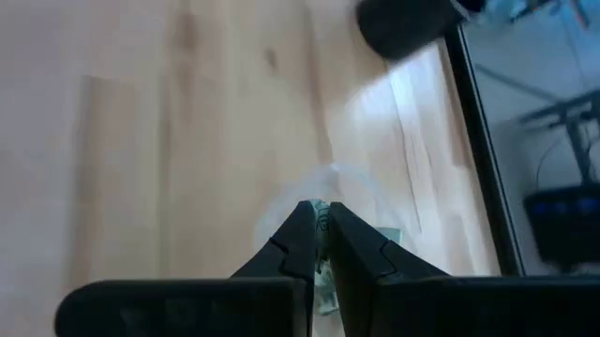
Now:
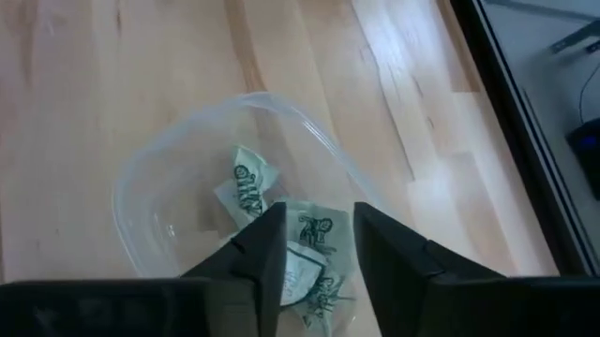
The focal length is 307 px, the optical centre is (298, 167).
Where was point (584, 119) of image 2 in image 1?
[539, 186]
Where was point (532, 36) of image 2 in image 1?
[506, 106]
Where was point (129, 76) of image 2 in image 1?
[246, 126]
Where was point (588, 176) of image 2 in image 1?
[537, 239]
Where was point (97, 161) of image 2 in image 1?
[222, 187]
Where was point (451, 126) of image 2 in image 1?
[449, 192]
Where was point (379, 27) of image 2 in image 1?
[408, 108]
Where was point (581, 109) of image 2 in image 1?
[538, 178]
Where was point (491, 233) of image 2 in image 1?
hidden
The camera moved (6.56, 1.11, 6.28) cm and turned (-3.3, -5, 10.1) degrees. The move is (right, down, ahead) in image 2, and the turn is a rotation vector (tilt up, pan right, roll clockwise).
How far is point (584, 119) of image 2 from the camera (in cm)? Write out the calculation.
Same point in image 1: (539, 186)
Lens distortion: small
Without the rotation = (539, 186) rotated by (3.3, 5, -10.1) degrees = (584, 121)
Parallax in y = 121 - 119 = 2 px, too small to triangulate
Estimated depth: about 212.3 cm
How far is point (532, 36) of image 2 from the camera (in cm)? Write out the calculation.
Same point in image 1: (506, 106)
Lens distortion: small
Without the rotation = (506, 106) rotated by (3.3, 5, -10.1) degrees = (535, 42)
Parallax in y = 42 - 36 = 6 px, too small to triangulate
Estimated depth: about 225.2 cm
